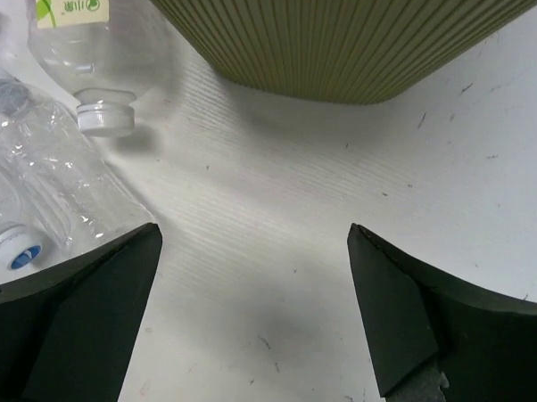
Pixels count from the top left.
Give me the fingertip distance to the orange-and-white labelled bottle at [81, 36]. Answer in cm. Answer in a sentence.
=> The distance separating the orange-and-white labelled bottle at [81, 36] from the fingertips is 19 cm.
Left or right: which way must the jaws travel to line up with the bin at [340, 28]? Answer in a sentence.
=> Relative to the gripper, the bin at [340, 28] is on the right.
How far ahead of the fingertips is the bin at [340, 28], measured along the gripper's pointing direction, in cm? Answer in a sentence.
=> The gripper's remaining advance to be level with the bin at [340, 28] is 8 cm.
